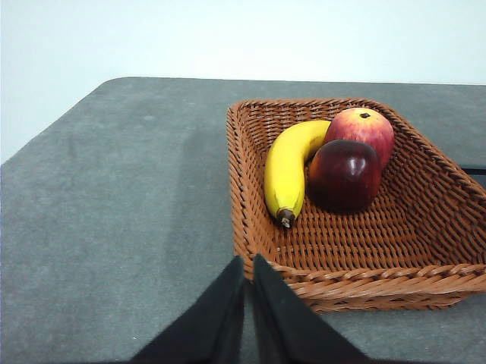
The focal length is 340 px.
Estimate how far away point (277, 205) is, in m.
0.280
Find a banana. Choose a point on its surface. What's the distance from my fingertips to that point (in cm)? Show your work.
Where the fingertips would meet: at (251, 265), depth: about 12.3 cm
Banana: at (298, 143), depth: about 34.7 cm
Forward = object depth - fingertip depth = 34.7 - 12.3 = 22.4 cm
Right of the fingertips: about 4.9 cm
Down from the fingertips: about -6.9 cm
Distance = sqrt(forward^2 + right^2 + down^2) = sqrt(22.4^2 + 4.9^2 + (-6.9)^2) = 23.9 cm
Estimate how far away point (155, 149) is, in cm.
44.0
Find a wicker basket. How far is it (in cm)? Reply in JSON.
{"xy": [411, 252], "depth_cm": 27.9}
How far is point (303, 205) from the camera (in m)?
0.324
